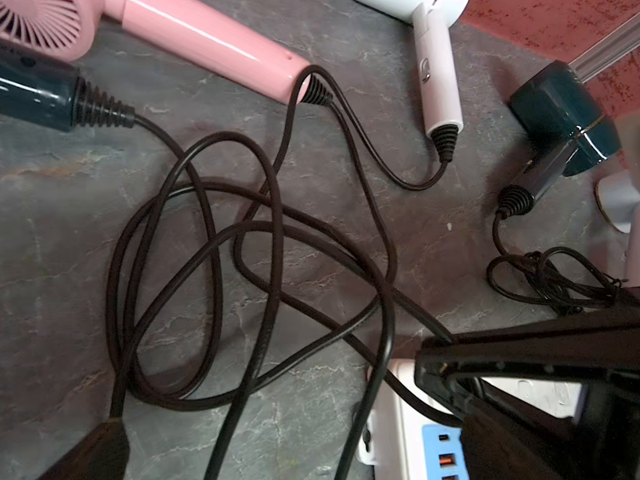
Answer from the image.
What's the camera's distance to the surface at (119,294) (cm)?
16.7 cm.
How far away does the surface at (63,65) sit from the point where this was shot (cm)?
15.9 cm.
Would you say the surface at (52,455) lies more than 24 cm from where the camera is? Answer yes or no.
No.
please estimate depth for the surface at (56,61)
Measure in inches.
6.2 in.
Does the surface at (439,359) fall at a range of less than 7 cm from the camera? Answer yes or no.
No.
